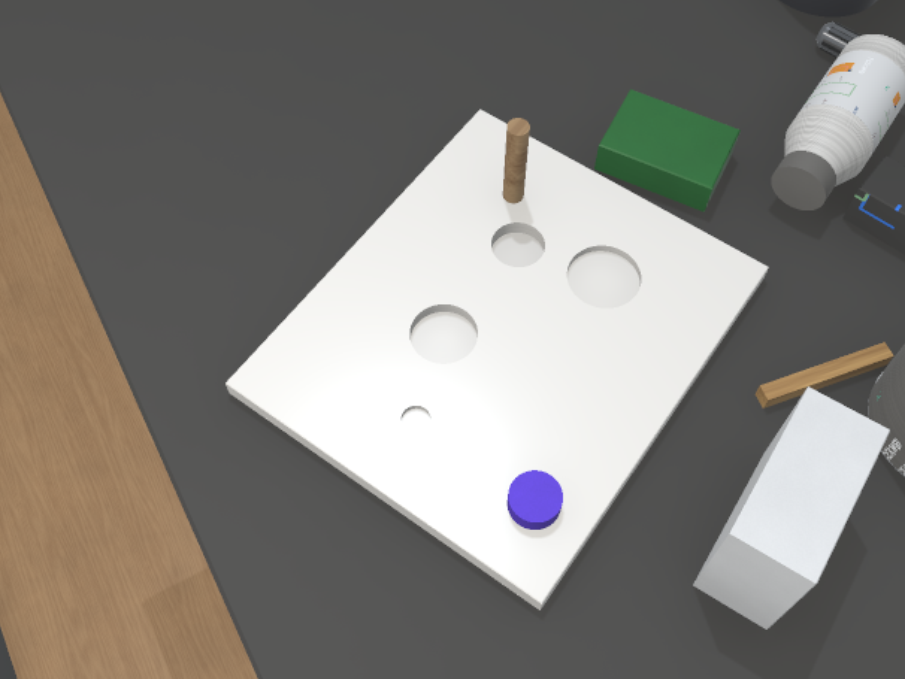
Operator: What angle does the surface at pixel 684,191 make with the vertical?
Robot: roughly 0°
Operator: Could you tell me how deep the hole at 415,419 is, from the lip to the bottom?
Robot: roughly 0.3 centimetres
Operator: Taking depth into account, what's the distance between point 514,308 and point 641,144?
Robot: roughly 11.9 centimetres
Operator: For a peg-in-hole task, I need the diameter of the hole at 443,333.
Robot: roughly 3.4 centimetres
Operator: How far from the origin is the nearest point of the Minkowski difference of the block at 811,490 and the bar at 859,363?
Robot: roughly 2.4 centimetres
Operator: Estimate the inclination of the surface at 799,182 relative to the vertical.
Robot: roughly 0°
